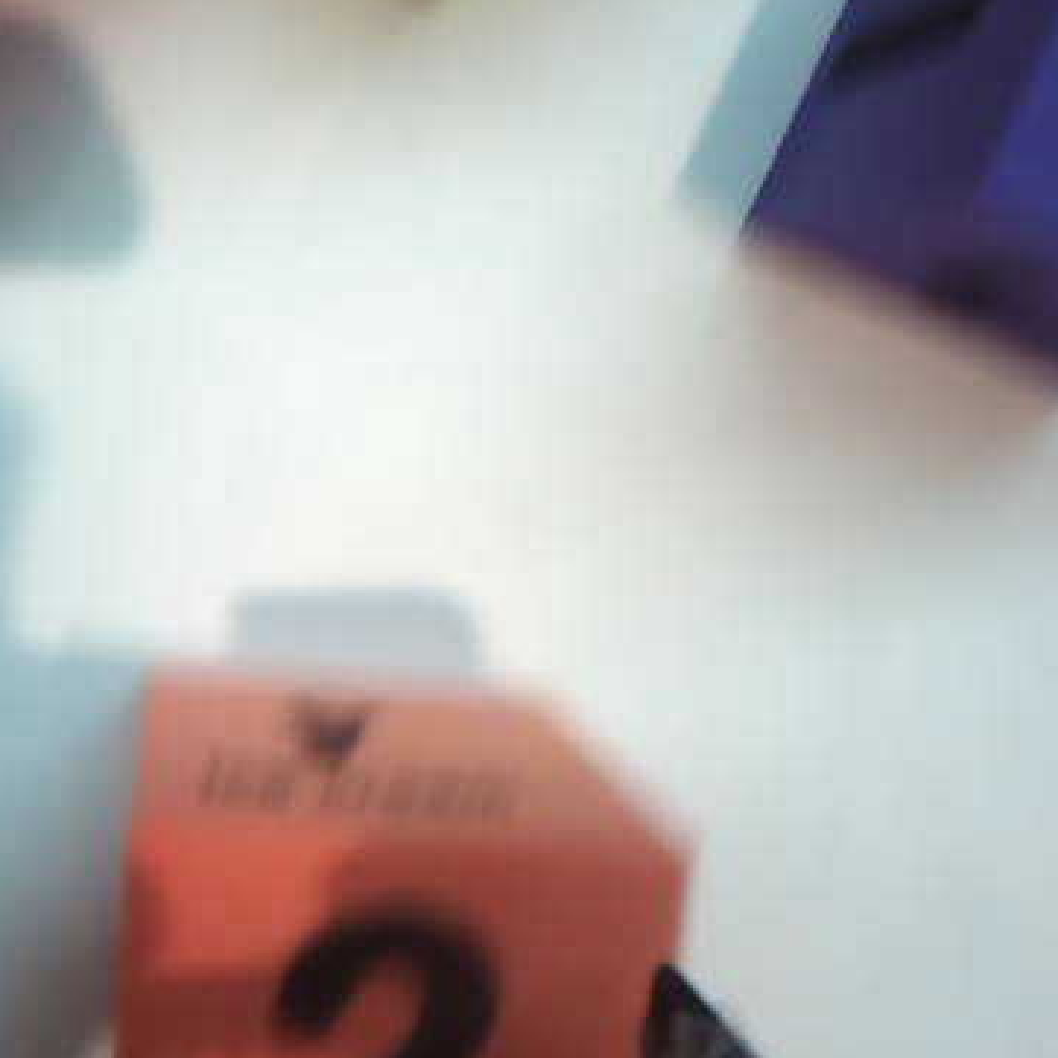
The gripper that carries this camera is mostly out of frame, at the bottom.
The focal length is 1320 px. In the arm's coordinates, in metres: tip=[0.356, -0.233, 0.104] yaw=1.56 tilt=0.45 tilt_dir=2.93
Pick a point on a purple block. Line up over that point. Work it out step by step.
Purple block: at (1024, 135)
Going straight down, the gripper lands at: (213, 913)
Offset right in the image: about 0.068 m
Offset up in the image: about 0.068 m
Image right, in the arm's axes = (cos(yaw), sin(yaw)) = (cos(1.56), sin(1.56)) = (0.011, 1.000)
Image up, in the arm's axes = (-sin(yaw), cos(yaw)) = (-1.000, 0.011)
Move = offset right * image right + offset up * image up = 0.068 * (0.011, 1.000) + 0.068 * (-1.000, 0.011) = (-0.067, 0.069) m
New position = tip + move = (0.356, -0.233) + (-0.067, 0.069) = (0.289, -0.164) m
Length of the move = sqrt((-0.067)^2 + 0.069^2) = 0.096 m
Lined up to begin with (within 0.02 m)? 0.096 >= 0.02, so no
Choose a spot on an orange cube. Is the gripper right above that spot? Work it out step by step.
Orange cube: at (398, 910)
Going straight down, the gripper lands at: (213, 913)
Offset right in the image: about 0.016 m
Offset up in the image: about 0.000 m
Image right, in the arm's axes = (cos(yaw), sin(yaw)) = (cos(1.56), sin(1.56)) = (0.011, 1.000)
Image up, in the arm's axes = (-sin(yaw), cos(yaw)) = (-1.000, 0.011)
Move = offset right * image right + offset up * image up = 0.016 * (0.011, 1.000) + 0.000 * (-1.000, 0.011) = (0.000, 0.016) m
New position = tip + move = (0.356, -0.233) + (0.000, 0.016) = (0.356, -0.217) m
Length of the move = sqrt(0.000^2 + 0.016^2) = 0.016 m
Lined up (within 0.02 m)? 0.016 < 0.02, so yes
